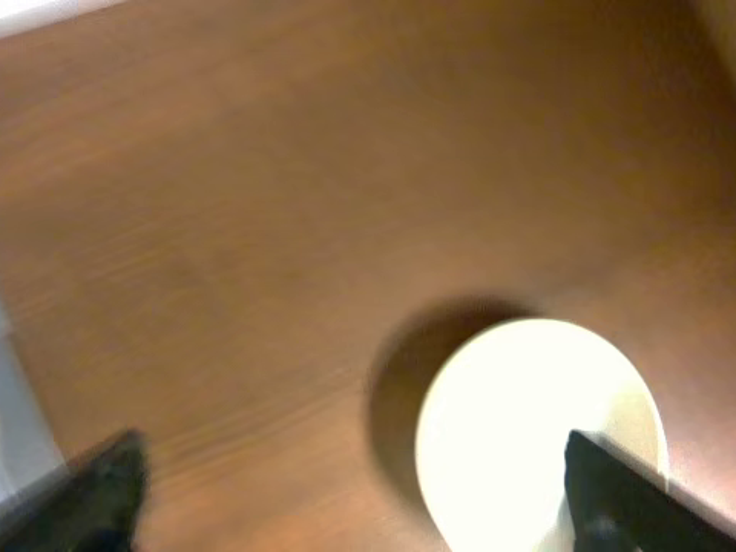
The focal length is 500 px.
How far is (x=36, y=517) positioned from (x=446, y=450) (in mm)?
405

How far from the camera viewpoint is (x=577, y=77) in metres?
0.506

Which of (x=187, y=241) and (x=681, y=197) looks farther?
(x=681, y=197)

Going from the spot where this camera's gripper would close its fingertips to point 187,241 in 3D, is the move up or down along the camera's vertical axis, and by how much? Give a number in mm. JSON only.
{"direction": "up", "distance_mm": 64}

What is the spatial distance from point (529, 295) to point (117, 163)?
0.386 m

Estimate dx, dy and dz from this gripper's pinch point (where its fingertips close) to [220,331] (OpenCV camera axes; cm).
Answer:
(-12.0, 1.3, 31.9)

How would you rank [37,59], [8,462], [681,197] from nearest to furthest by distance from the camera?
[8,462]
[37,59]
[681,197]

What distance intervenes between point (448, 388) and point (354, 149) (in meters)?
0.230

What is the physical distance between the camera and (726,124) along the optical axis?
52.7cm

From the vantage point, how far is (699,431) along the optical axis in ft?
1.555

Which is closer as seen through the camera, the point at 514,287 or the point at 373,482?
the point at 373,482

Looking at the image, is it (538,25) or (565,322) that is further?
(538,25)

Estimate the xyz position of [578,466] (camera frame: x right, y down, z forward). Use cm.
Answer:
(3.5, 3.2, 8.4)

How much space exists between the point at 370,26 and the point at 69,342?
0.392 m

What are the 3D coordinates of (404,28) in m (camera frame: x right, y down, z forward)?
(0.034, -0.240, 0.482)

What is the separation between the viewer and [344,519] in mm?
410

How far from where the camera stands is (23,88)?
41.5cm

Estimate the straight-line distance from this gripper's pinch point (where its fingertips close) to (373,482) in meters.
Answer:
0.352

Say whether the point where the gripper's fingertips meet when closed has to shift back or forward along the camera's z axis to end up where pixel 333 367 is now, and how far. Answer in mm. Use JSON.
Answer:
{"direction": "forward", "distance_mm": 331}

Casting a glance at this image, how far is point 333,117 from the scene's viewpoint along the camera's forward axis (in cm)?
45.7

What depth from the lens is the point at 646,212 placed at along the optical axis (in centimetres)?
49.7

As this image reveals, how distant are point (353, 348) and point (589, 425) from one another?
225 millimetres

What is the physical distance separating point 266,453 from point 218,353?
3.59 inches

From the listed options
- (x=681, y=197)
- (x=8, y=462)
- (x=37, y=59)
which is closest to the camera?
(x=8, y=462)

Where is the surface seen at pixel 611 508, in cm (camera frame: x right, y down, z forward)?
(3.6, 3.5, 7.6)

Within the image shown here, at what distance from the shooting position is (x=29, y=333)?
38.9 cm

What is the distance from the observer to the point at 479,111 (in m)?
0.482
